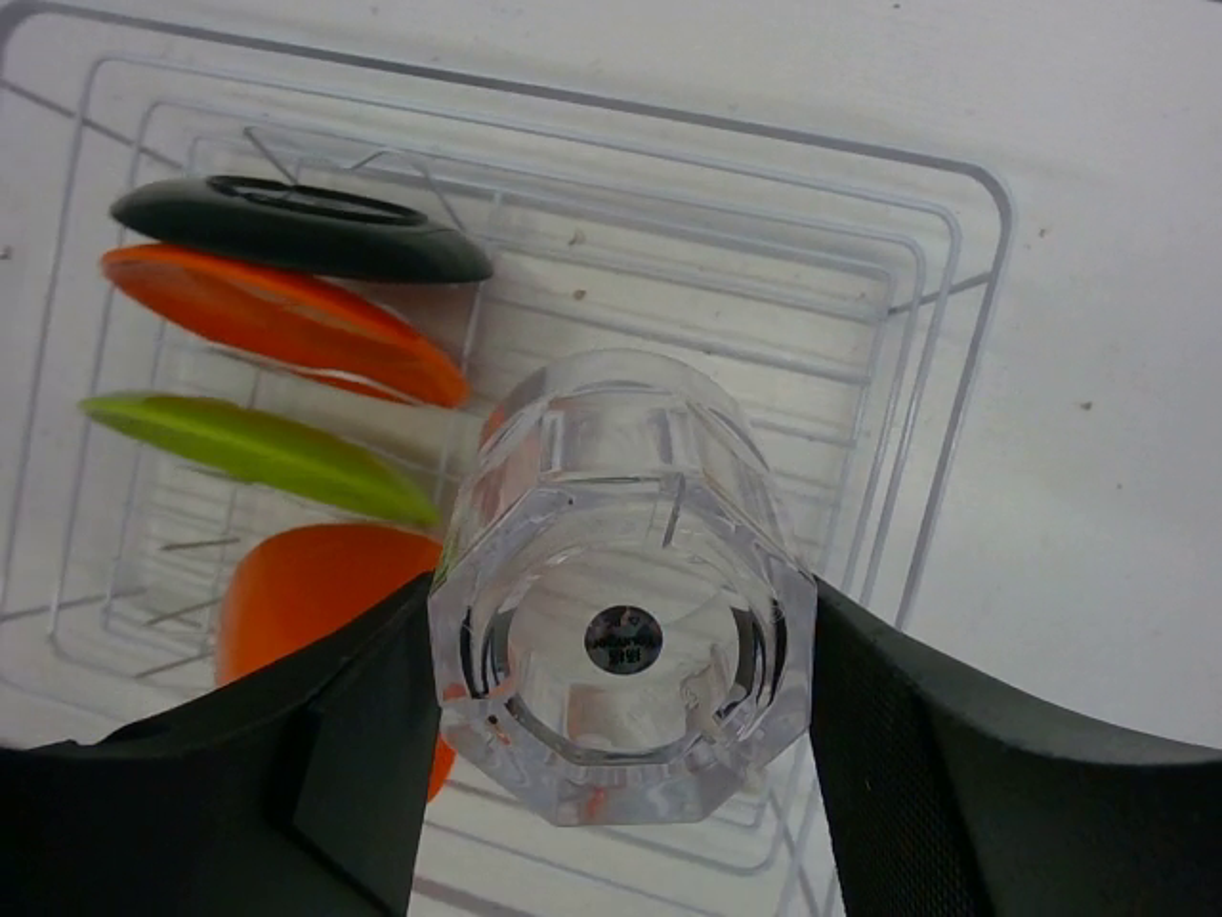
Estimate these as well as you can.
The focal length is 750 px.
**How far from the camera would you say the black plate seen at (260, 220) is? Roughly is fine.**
0.26 m

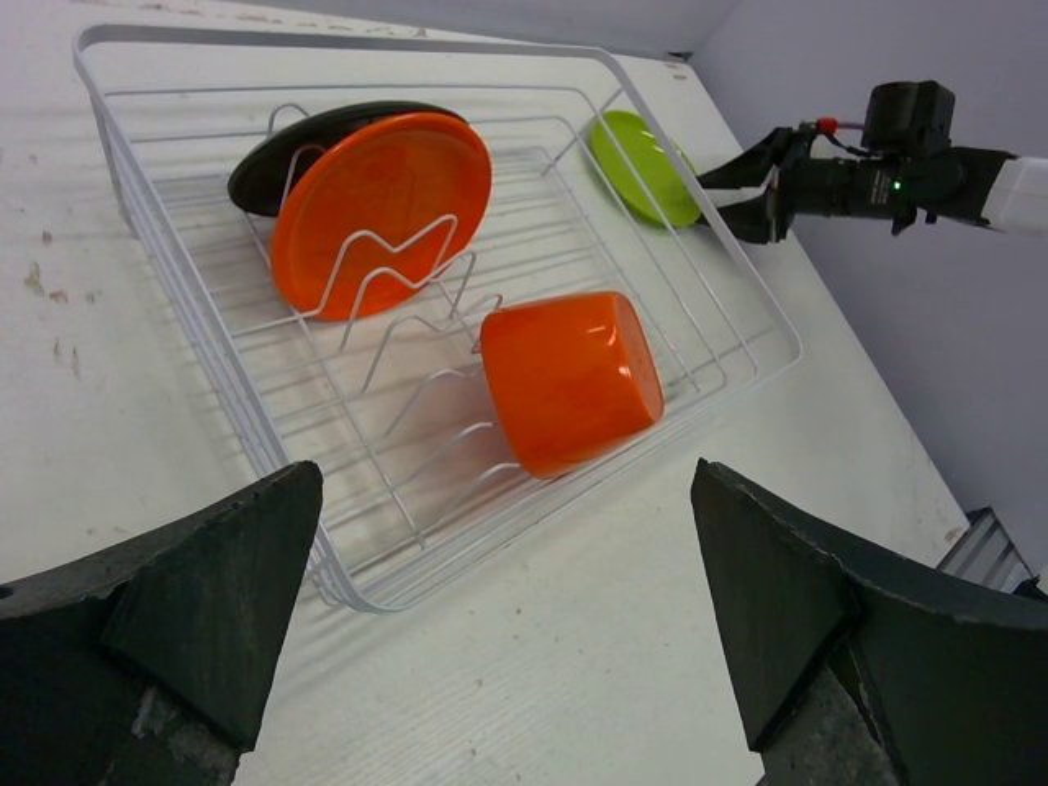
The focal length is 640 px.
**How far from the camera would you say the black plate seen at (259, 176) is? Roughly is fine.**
0.35 m

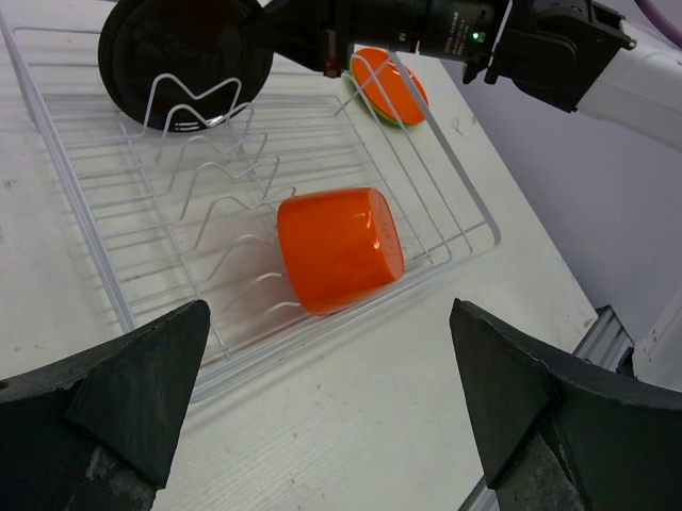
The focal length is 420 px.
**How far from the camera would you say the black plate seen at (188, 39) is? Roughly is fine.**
0.34 m

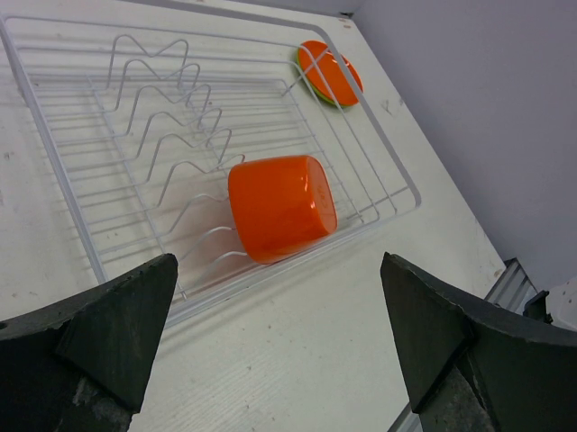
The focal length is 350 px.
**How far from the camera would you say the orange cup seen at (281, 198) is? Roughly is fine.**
0.34 m

